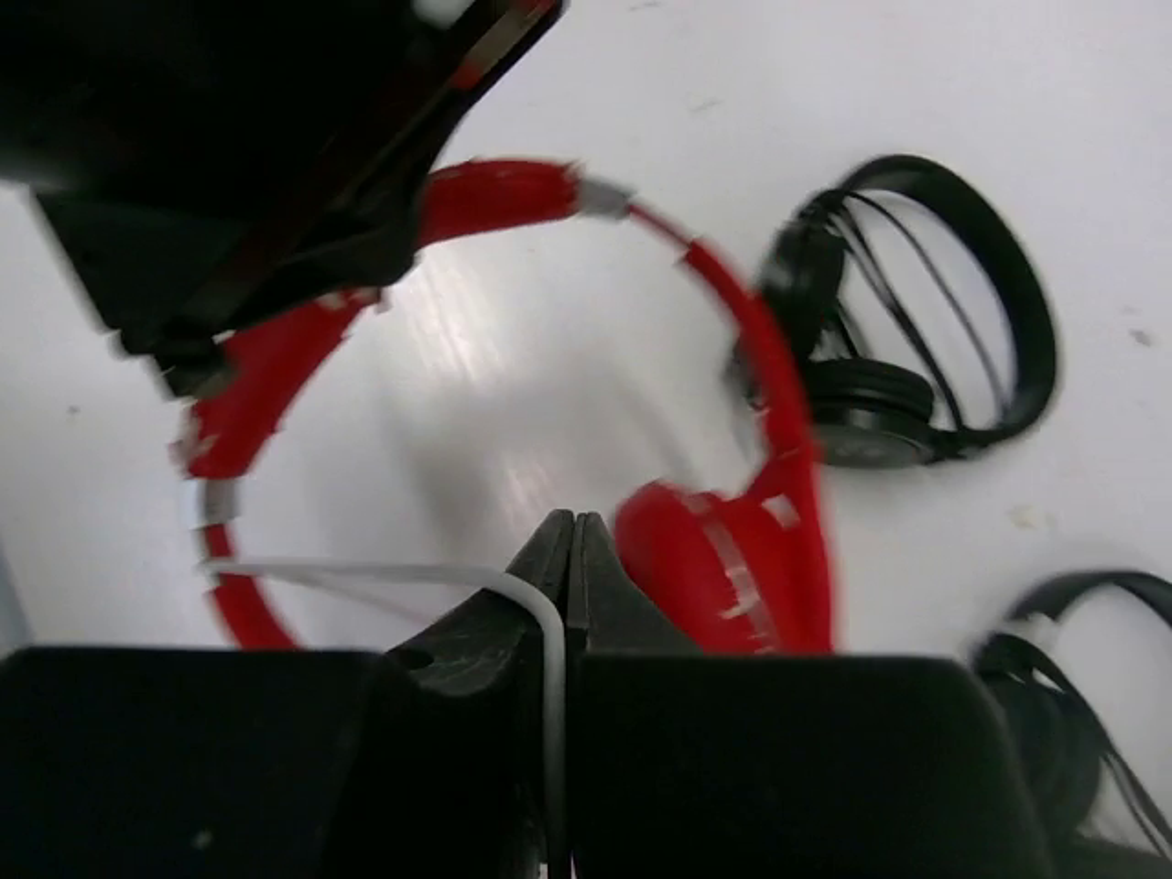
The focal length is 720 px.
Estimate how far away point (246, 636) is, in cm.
19.8
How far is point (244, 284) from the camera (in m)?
0.12
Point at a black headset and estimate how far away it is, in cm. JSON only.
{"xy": [872, 407], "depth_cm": 29.2}
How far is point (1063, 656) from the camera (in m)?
0.35
